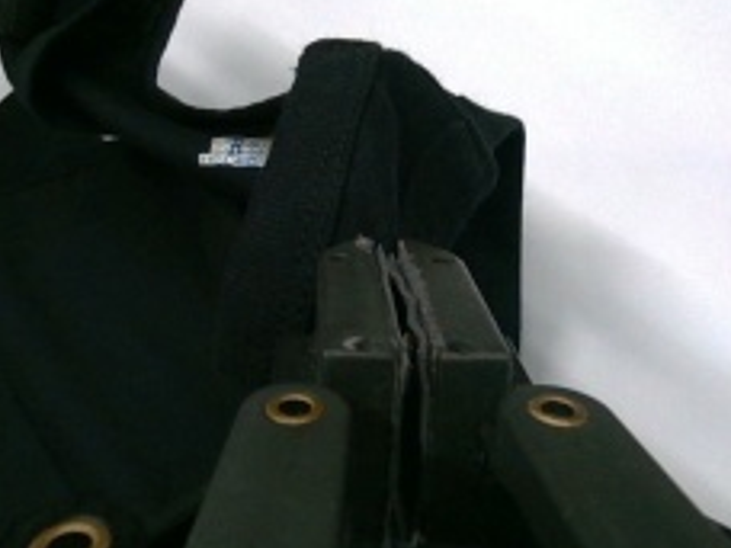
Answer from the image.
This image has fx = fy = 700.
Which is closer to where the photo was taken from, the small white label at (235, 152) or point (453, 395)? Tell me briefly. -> Point (453, 395) sits closer.
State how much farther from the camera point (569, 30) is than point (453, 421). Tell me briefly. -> By about 232 mm.
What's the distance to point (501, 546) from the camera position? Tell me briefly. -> Somewhere near 70 mm.
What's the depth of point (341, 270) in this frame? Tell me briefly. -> The depth is 94 mm.
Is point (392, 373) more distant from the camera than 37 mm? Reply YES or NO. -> YES.
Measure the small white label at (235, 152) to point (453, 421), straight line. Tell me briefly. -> Close to 144 mm.
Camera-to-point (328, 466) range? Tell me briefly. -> Somewhere near 61 mm.
